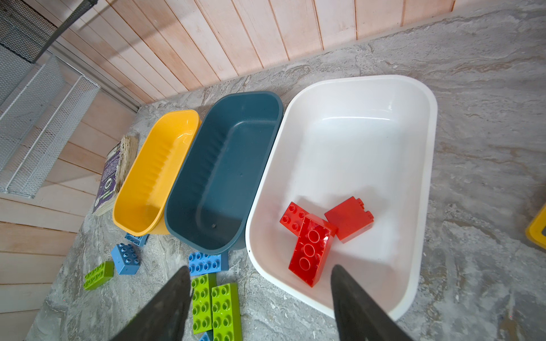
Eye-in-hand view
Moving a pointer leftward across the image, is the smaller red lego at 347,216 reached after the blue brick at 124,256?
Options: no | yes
no
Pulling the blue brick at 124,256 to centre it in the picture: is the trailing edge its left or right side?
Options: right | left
left
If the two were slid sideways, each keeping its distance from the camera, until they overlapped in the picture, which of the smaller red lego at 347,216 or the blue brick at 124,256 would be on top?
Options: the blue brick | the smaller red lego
the smaller red lego
